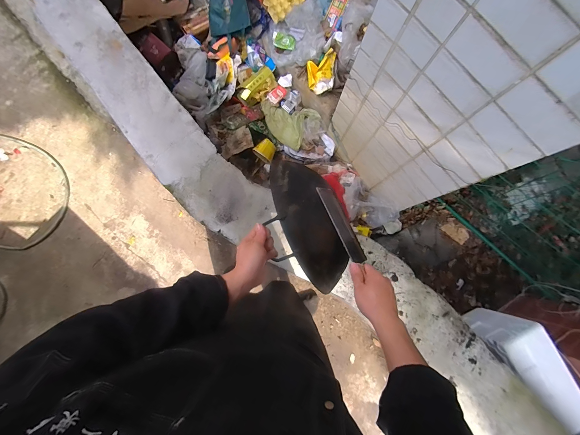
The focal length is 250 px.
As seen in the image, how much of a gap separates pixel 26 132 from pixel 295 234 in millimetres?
2087

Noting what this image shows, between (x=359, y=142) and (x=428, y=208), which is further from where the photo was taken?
(x=428, y=208)

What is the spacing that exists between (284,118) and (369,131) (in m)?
0.599

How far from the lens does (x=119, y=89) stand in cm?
103.9

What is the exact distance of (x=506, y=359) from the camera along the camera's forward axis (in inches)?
46.01

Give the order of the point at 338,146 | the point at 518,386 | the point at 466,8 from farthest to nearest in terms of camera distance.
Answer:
the point at 338,146 → the point at 518,386 → the point at 466,8

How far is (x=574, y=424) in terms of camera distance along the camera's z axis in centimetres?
110.0

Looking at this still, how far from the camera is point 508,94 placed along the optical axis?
662 millimetres

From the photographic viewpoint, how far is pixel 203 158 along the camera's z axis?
3.276ft

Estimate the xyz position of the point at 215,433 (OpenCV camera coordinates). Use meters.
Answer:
(-0.064, 0.187, 0.220)

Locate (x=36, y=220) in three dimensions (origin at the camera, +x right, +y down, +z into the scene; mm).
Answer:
(-1479, 20, 1478)

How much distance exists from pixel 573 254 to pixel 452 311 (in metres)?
1.411

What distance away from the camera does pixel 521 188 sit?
1528 mm

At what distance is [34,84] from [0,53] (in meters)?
0.283

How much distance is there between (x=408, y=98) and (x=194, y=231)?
1.310 meters

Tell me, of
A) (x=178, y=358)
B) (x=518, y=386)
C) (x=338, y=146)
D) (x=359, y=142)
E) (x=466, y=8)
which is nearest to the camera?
(x=178, y=358)

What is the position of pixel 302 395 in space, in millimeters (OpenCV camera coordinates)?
(16, 228, 324)

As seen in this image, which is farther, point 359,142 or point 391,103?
point 359,142

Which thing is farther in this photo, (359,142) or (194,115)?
(194,115)

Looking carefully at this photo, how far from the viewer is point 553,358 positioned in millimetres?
1106

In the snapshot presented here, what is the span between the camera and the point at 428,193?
1.198 metres

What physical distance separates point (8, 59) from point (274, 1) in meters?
1.848

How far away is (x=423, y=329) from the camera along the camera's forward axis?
0.915 metres
